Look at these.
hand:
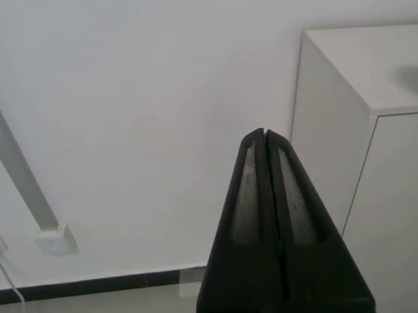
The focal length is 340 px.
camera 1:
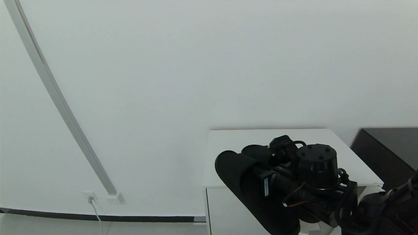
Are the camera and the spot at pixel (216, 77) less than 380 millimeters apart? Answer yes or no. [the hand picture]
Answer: no
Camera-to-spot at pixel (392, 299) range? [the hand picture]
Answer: approximately 621 millimeters
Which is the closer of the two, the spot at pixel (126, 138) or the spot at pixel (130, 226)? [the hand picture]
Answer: the spot at pixel (126, 138)
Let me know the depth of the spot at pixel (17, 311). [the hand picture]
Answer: approximately 945 millimeters
